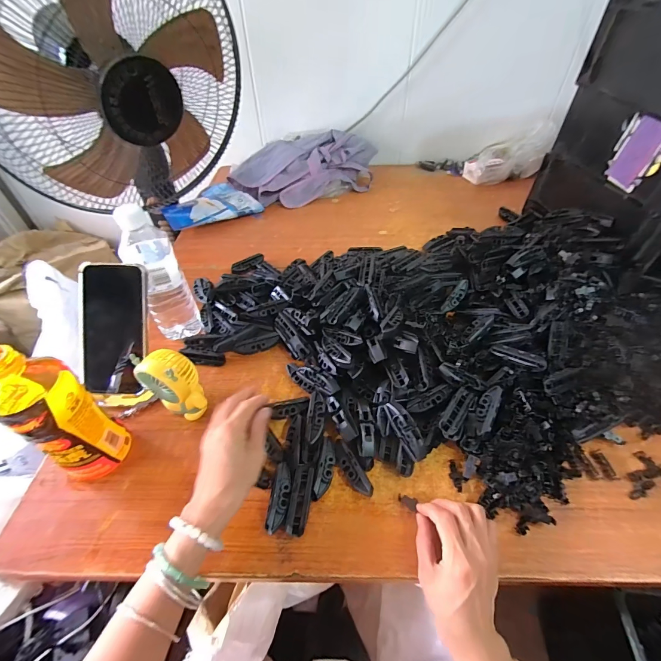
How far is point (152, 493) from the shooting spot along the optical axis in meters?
0.399

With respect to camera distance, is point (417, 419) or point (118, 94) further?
point (118, 94)

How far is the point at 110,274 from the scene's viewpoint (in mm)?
437

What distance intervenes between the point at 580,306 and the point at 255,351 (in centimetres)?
48.9

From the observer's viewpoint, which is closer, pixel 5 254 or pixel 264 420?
pixel 264 420

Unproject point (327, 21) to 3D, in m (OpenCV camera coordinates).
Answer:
(-0.008, -0.843, 0.907)

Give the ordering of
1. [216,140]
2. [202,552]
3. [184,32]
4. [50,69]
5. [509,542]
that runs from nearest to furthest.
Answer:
[202,552] < [509,542] < [50,69] < [184,32] < [216,140]

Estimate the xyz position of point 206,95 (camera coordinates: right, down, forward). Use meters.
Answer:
(-0.251, -0.477, 0.682)

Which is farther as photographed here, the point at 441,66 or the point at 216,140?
the point at 441,66

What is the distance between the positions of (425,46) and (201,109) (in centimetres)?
57.3

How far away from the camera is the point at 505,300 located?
0.553 m

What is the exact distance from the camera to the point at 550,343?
1.555 feet

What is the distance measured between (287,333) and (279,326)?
0.023 meters

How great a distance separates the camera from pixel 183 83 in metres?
0.650

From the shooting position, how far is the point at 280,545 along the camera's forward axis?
1.181 feet

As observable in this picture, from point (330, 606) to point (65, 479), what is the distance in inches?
24.75

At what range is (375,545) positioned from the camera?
358mm

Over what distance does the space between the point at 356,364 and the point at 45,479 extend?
399 millimetres

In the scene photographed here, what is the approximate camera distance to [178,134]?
646mm

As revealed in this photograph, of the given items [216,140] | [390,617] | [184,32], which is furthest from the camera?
[216,140]

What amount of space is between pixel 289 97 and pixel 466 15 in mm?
485

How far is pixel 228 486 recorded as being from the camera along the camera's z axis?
322mm

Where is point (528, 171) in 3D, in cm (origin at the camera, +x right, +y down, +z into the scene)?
(53.3, -42.9, 89.3)
